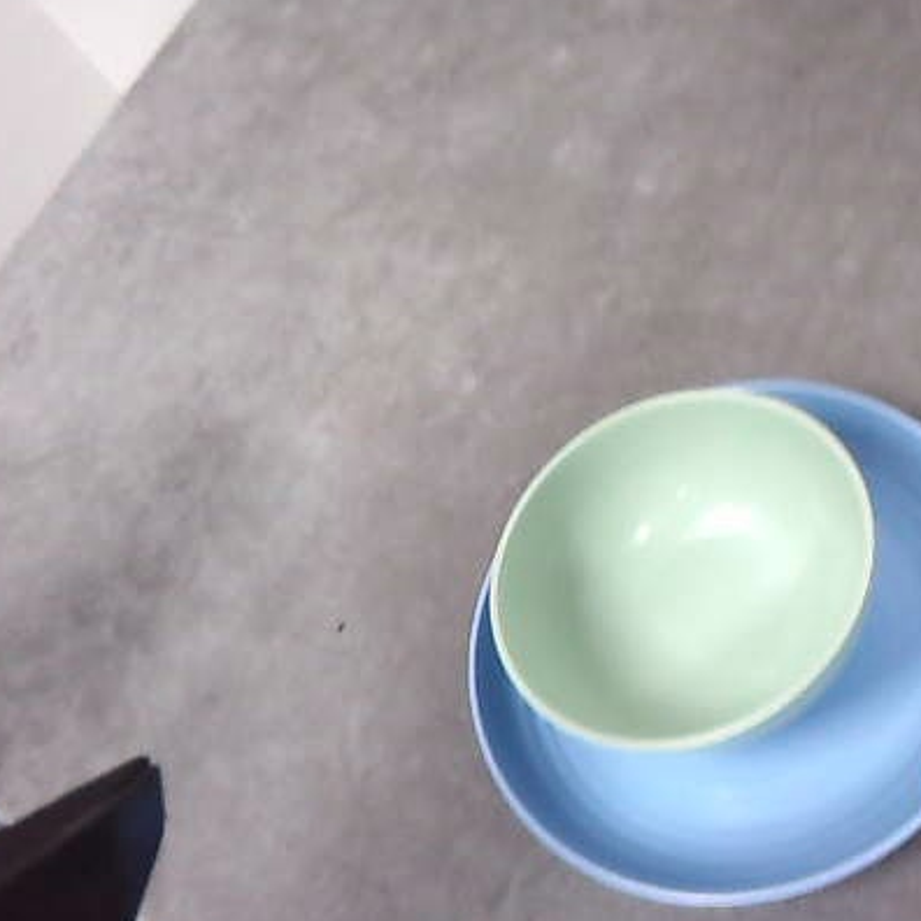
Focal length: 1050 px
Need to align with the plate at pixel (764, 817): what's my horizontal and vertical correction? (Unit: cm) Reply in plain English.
For a straight-on approach to the plate at pixel (764, 817), shift the end effector 7.3 cm right and 14.6 cm down.

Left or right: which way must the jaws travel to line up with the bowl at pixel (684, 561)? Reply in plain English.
To line up with the bowl, the gripper must shift right.

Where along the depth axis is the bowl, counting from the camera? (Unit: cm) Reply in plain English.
The depth of the bowl is 41.5 cm.

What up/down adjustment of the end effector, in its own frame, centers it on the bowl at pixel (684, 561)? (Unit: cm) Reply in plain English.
The gripper's vertical error to the bowl at pixel (684, 561), expressed in its own frame, is 8.7 cm down.

